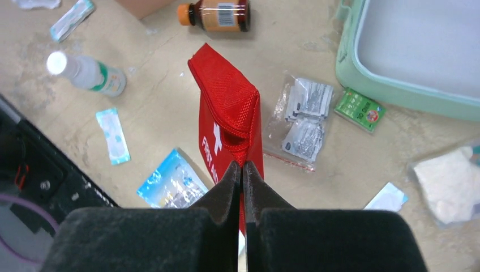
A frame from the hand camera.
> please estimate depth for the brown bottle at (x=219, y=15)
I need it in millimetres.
322 millimetres
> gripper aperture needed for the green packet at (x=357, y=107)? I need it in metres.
0.036 metres
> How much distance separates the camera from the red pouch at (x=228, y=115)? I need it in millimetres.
132 millimetres
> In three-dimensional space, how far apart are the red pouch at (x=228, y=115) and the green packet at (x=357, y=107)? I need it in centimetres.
24.1 centimetres
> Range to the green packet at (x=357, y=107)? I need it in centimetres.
31.5 centimetres
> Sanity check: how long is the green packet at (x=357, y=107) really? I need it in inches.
2.1 inches
